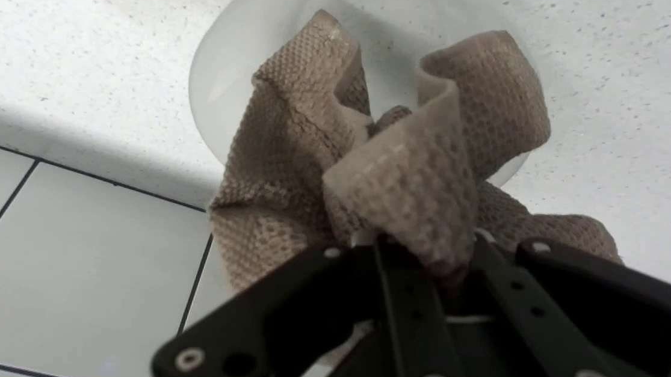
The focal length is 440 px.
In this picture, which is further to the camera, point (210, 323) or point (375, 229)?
point (375, 229)

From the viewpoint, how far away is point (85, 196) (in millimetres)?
480

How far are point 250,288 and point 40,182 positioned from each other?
0.470 meters

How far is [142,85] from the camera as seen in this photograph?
14.44 inches

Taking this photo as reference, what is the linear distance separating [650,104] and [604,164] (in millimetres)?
61

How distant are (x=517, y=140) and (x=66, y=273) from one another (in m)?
0.449

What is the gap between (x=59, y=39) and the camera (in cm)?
34.0

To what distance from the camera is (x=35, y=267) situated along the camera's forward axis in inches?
17.02

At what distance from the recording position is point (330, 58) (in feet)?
0.648

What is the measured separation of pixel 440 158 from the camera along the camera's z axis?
0.380 ft

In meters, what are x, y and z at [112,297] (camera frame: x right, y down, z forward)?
(-0.226, 0.110, 0.444)

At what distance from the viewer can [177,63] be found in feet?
1.118

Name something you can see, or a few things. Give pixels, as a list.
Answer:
- bowl (217, 89)

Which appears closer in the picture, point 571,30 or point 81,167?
point 571,30

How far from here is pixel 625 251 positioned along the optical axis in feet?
1.411

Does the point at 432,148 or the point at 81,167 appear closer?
the point at 432,148

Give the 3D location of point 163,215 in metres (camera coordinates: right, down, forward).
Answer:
(-0.196, 0.031, 0.499)

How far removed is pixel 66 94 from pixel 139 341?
0.246m
